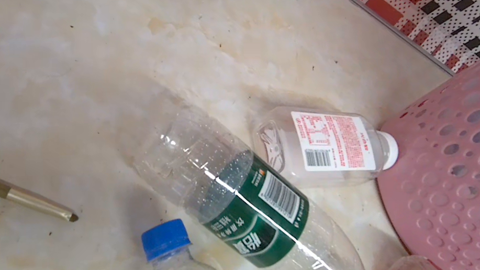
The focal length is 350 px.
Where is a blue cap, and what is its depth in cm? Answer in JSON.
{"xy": [164, 238], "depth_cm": 22.6}
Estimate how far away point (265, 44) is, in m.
0.394
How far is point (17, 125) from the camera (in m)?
0.243
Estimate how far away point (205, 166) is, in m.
0.261
